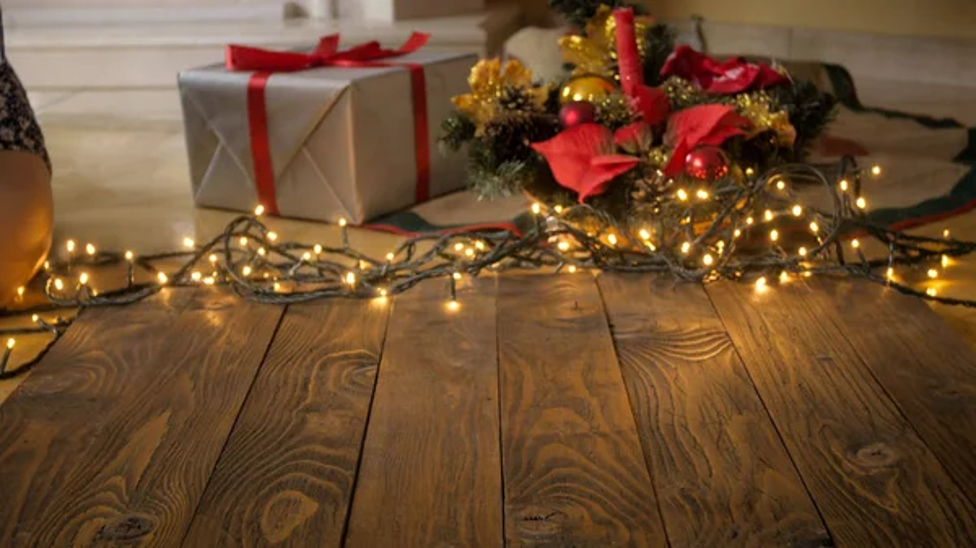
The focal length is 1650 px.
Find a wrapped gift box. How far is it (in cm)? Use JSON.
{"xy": [322, 135], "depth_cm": 208.0}
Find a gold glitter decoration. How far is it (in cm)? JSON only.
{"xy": [495, 88], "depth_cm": 197.9}
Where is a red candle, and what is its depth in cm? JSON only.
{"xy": [628, 52], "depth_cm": 195.6}
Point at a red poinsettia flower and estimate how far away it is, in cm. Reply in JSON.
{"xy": [719, 72], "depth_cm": 209.5}
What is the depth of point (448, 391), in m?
1.590
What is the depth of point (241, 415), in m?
1.560
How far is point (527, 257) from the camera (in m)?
1.876
